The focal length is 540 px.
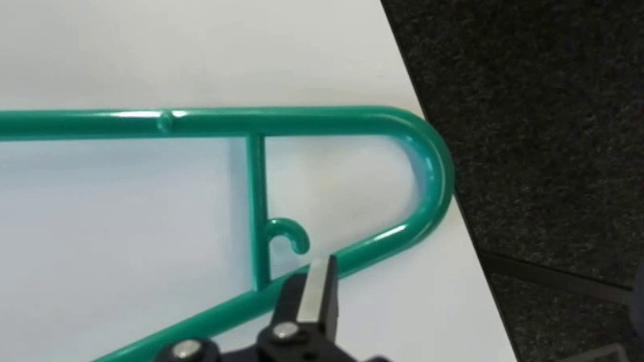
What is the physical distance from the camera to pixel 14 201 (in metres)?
0.187

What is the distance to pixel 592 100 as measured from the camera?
0.878 metres

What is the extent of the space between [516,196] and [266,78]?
0.811 meters

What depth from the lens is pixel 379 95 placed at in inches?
6.75

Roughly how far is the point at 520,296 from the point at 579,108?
33.8 centimetres

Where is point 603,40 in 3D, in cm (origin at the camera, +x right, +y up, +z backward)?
(46.5, 23.3, -86.8)

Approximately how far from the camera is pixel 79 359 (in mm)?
191

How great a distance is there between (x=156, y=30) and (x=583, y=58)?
863 millimetres

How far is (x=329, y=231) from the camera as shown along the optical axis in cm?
17.6

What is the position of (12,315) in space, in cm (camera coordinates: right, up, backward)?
(-10.3, -4.5, -19.1)

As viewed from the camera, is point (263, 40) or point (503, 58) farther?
point (503, 58)

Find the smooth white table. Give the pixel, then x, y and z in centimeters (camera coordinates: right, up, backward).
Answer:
(74,18), at (-7.5, 5.0, -17.9)

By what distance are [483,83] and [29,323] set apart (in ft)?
2.686

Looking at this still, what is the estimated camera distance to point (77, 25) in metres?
0.179

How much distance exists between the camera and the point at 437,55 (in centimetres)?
89.5

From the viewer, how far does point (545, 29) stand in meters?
0.875

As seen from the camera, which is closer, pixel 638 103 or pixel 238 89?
pixel 238 89

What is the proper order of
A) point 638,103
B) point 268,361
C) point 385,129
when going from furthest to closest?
point 638,103, point 385,129, point 268,361

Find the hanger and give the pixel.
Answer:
[257,193]
